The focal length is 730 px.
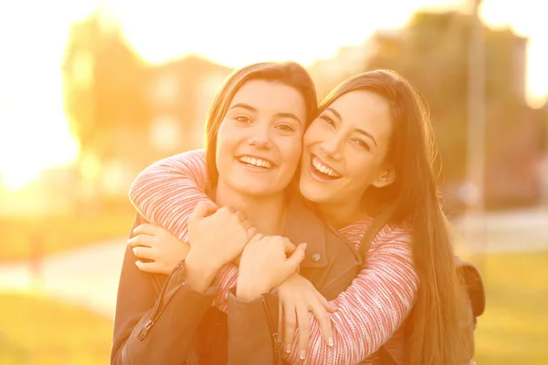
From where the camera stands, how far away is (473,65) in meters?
23.3

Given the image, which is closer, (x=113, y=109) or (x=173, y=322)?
(x=173, y=322)

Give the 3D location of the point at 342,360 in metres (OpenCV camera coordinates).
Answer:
(0.23, 0.61, 2.52)

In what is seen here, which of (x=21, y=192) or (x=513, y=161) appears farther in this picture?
(x=21, y=192)

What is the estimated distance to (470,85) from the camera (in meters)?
23.4

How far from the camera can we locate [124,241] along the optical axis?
94.7ft

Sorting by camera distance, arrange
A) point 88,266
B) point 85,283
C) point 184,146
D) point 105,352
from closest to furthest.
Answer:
point 105,352, point 85,283, point 88,266, point 184,146

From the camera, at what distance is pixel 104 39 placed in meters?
42.2

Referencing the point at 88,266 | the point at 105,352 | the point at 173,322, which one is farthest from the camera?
the point at 88,266

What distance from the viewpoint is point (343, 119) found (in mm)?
2883

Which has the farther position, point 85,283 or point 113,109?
point 113,109

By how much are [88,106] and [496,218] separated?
75.1 feet

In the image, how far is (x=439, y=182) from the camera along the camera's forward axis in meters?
3.41

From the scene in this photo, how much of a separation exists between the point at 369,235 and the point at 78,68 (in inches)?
1633

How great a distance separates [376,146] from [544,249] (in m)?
21.6

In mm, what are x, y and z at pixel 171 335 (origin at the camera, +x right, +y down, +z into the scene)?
(-349, 519, 2492)

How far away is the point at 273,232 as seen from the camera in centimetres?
298

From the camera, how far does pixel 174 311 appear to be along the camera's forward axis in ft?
8.16

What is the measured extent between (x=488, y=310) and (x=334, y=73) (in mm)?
9992

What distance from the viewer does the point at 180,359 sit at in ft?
8.30

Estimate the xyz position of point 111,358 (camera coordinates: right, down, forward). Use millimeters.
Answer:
(-593, 643, 2686)

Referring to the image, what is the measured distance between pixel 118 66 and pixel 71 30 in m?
3.47

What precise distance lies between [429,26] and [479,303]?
79.7 ft
